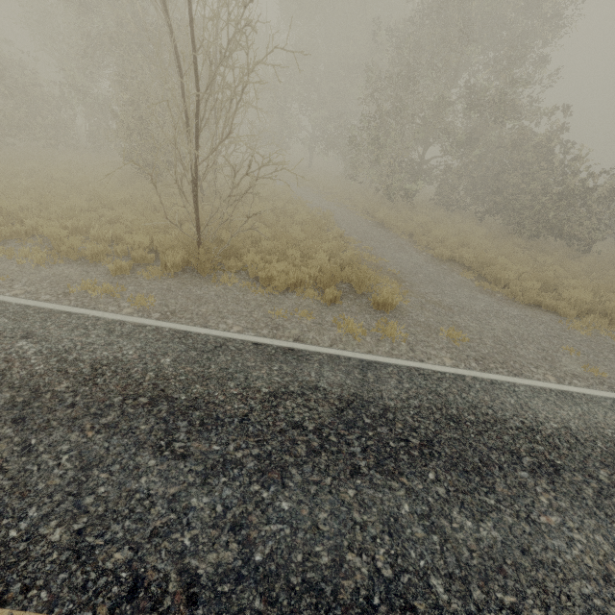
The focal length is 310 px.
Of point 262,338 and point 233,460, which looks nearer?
point 233,460

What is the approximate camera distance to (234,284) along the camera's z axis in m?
7.14

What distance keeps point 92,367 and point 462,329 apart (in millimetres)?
7015

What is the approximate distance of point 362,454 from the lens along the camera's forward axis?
3480 mm

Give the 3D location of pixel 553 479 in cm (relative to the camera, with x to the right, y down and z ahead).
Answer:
(288, 200, 359)

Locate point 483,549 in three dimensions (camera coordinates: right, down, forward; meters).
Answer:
(1.61, 2.20, 2.80)

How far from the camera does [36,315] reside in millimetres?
4797

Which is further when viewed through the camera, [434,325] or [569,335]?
[569,335]

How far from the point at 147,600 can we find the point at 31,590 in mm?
783

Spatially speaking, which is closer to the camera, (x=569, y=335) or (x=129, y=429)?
(x=129, y=429)

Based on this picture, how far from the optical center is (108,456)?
2.99 m

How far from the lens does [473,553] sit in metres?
2.75

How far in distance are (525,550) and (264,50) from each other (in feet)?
97.3

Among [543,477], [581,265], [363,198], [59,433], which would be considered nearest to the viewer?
[59,433]

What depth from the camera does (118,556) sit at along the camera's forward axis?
234 centimetres

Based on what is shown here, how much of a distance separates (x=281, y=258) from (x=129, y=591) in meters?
7.59

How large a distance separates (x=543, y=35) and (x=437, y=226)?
9.22 metres

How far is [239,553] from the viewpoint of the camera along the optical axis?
2.48 meters

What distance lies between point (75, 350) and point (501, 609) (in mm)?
5370

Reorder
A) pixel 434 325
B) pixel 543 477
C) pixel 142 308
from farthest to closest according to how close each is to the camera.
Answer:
1. pixel 434 325
2. pixel 142 308
3. pixel 543 477

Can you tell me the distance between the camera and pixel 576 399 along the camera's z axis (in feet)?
16.8

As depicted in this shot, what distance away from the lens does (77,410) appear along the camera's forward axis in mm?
3391

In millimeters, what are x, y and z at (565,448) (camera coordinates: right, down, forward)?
(3409, 1860, 4062)
